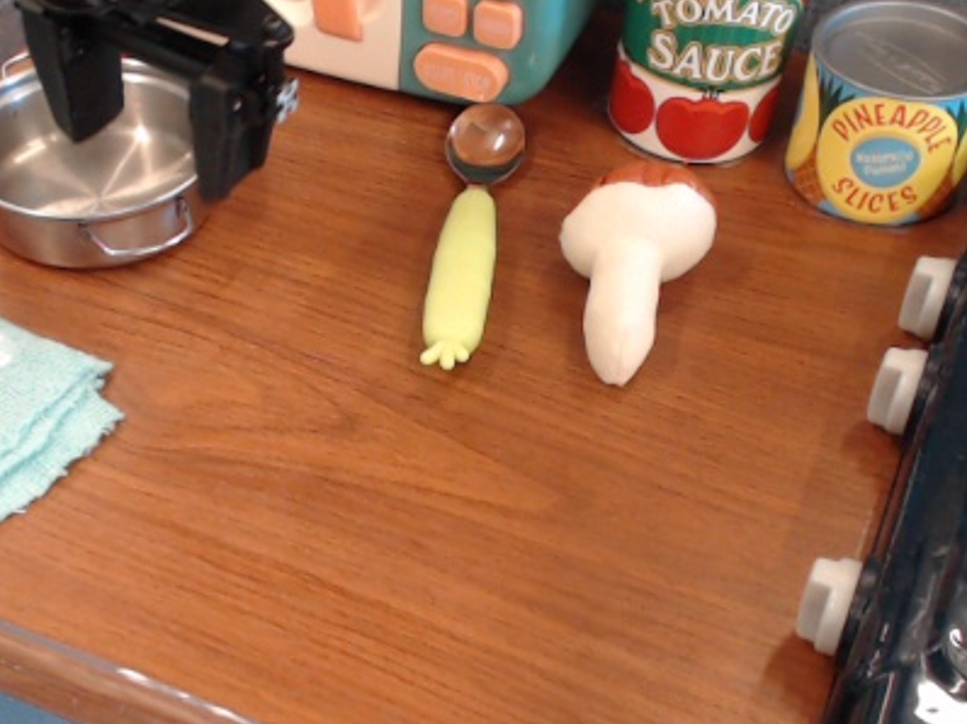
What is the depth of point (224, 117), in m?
0.437
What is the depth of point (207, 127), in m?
0.443
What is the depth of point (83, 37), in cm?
46.5
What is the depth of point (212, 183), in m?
0.460
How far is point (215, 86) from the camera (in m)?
0.431
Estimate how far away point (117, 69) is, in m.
0.493
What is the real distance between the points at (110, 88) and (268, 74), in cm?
8.6
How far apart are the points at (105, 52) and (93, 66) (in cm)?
0.7
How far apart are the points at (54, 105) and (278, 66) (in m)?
0.083
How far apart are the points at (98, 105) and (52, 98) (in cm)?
1.8
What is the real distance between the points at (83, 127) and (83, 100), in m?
0.010
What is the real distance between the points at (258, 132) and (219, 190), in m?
0.023
